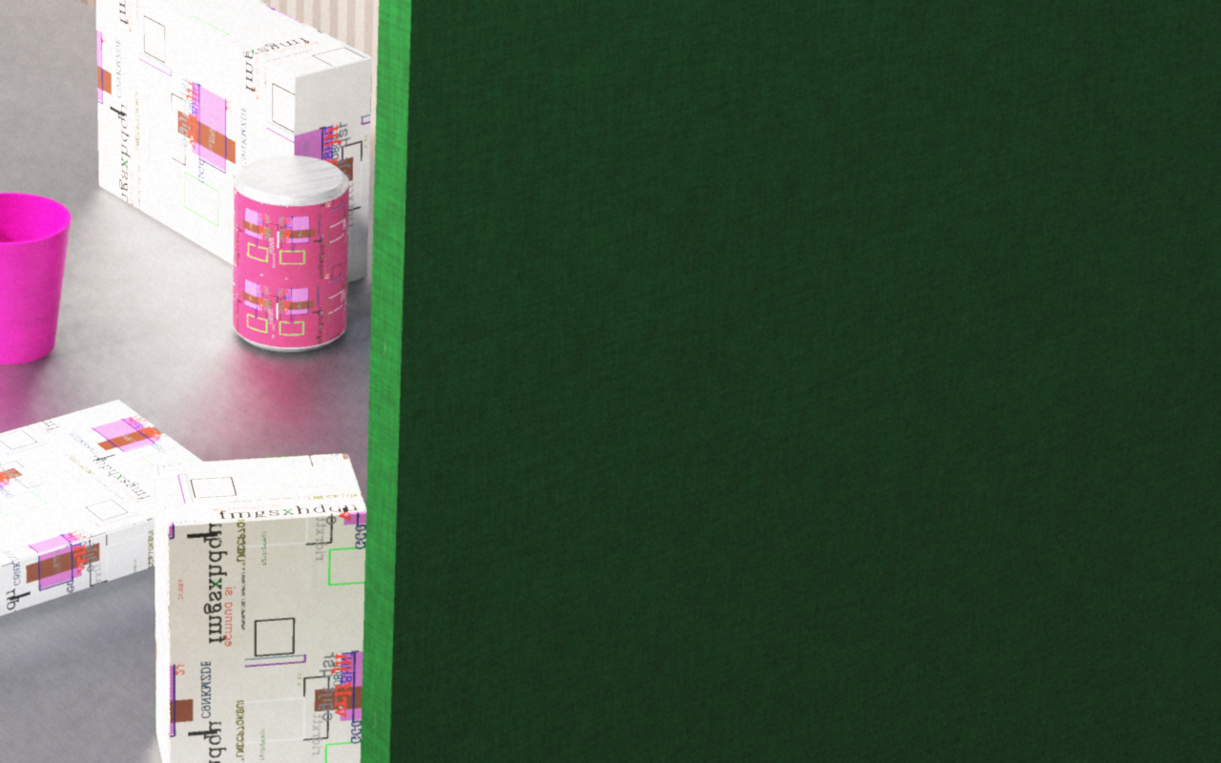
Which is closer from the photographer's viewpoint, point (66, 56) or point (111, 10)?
point (111, 10)

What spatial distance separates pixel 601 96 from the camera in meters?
1.364

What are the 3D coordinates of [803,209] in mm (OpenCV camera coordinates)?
(85, -75, 1475)

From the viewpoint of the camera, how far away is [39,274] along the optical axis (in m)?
2.116

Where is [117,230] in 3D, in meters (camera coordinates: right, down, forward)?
(-0.342, -0.105, 2.335)

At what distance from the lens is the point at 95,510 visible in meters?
1.916

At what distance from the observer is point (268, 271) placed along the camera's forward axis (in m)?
2.152

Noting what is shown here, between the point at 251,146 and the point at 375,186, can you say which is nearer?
the point at 375,186

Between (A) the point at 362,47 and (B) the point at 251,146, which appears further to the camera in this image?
(A) the point at 362,47

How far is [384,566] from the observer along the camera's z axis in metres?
1.392

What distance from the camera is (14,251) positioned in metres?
2.097

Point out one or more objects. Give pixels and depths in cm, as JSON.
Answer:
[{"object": "box", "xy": [259, 610], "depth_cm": 168.0}]

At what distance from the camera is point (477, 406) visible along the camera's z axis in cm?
138.4

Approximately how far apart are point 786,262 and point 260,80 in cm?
80.3

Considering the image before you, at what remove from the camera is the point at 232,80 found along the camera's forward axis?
7.330ft

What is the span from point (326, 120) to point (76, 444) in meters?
0.333

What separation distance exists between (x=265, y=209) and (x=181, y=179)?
0.199m

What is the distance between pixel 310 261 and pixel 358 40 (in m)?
0.649
